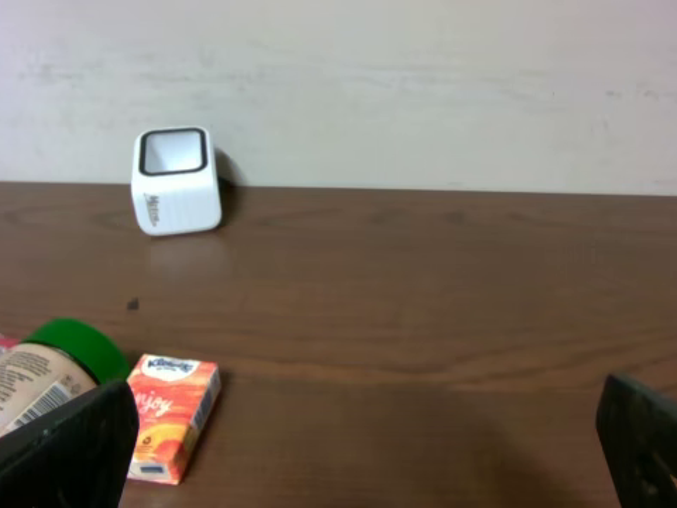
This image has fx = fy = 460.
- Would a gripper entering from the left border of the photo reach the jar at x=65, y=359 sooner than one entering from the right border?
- Yes
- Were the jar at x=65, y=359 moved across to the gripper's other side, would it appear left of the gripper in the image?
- No
